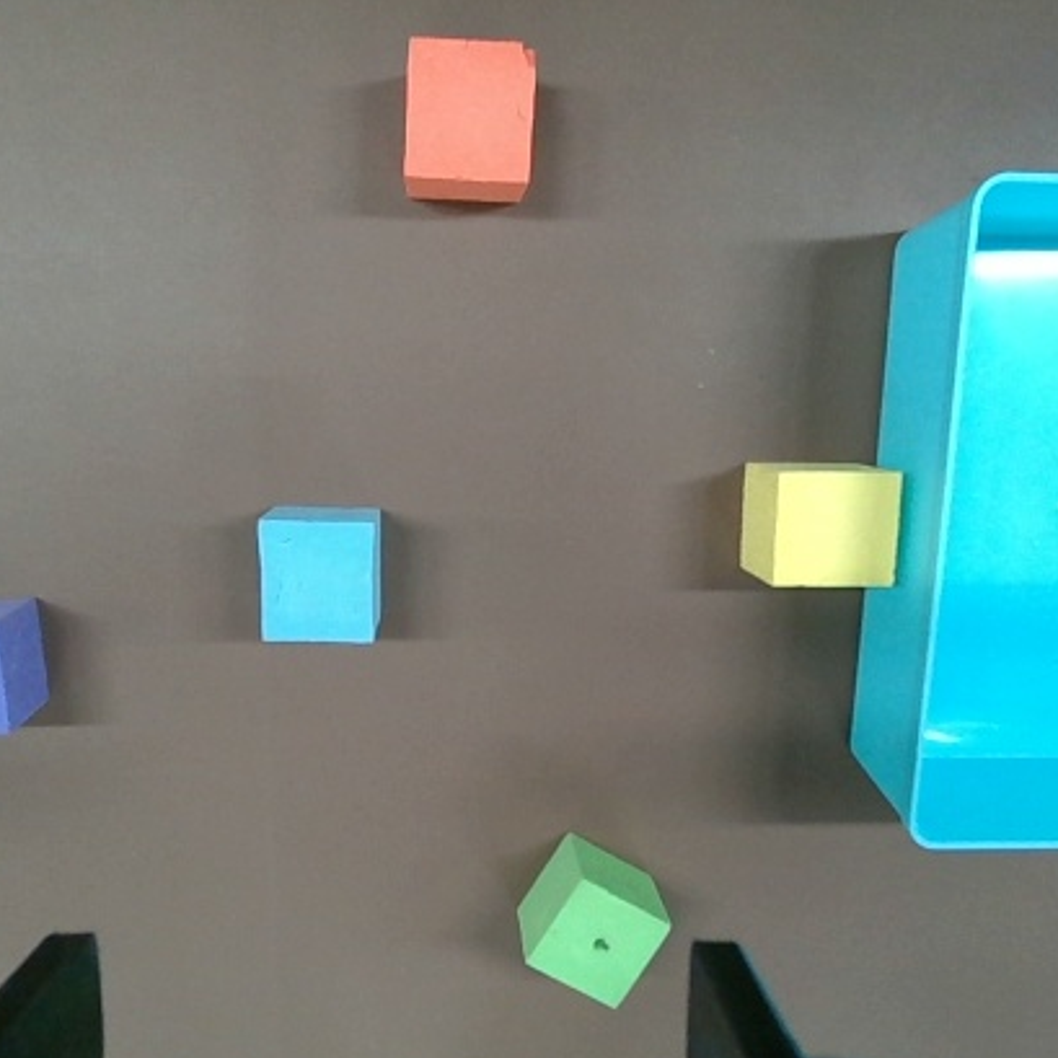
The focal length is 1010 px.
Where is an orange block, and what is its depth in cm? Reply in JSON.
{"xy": [472, 89], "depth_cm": 46.2}
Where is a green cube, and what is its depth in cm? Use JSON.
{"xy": [593, 911], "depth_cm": 55.0}
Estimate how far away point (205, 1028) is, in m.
0.624
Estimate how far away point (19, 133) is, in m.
0.516
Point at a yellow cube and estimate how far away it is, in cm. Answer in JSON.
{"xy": [821, 523], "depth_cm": 50.8}
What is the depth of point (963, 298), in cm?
45.2
